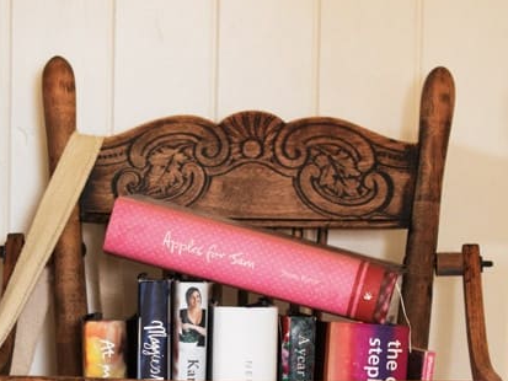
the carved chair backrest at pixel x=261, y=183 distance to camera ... 1.8 m
